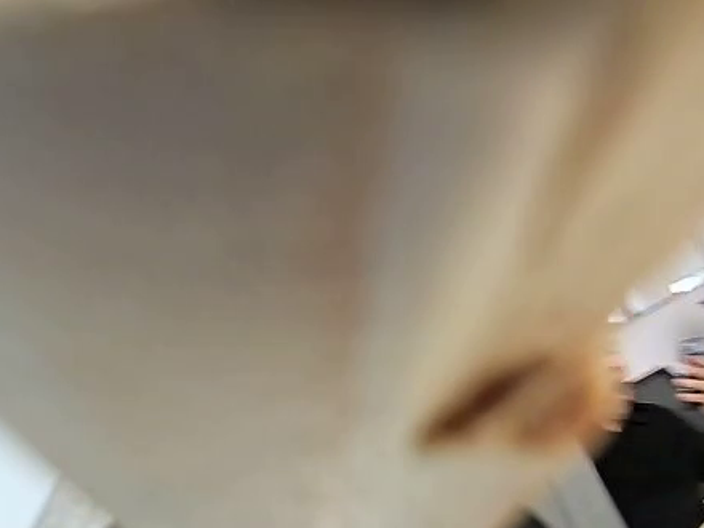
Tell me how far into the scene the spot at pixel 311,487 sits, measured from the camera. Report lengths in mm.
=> Around 58 mm.
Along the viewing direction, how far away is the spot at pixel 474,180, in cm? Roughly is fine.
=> About 5 cm.
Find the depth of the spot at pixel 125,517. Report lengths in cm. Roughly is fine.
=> That's 6 cm.
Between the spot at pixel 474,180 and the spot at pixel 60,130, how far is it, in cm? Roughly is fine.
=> Roughly 4 cm in a straight line.
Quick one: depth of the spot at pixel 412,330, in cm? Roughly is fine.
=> That's 5 cm.
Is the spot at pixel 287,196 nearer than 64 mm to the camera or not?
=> yep
